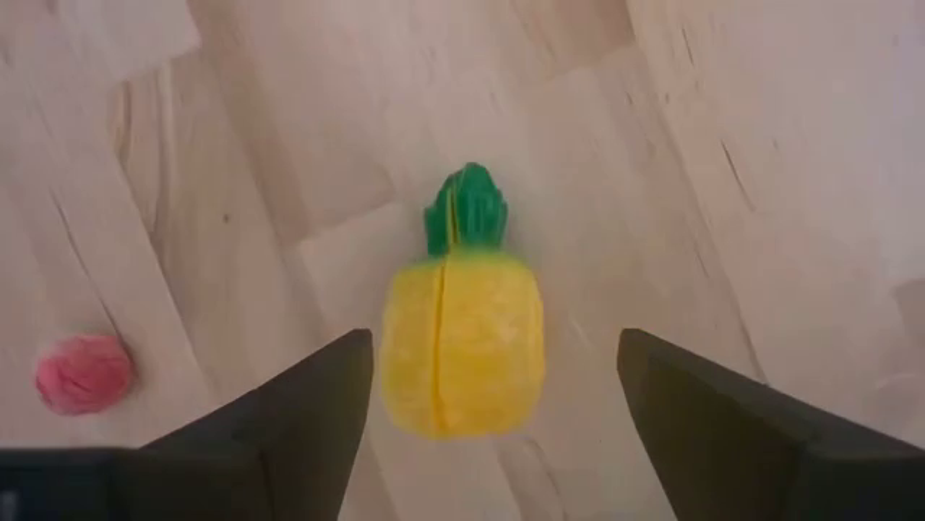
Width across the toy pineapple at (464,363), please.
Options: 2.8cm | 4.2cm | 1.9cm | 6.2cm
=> 4.2cm
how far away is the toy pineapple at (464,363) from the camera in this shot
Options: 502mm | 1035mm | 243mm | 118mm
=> 118mm
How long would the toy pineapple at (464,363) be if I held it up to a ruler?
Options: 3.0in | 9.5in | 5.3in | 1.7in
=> 3.0in
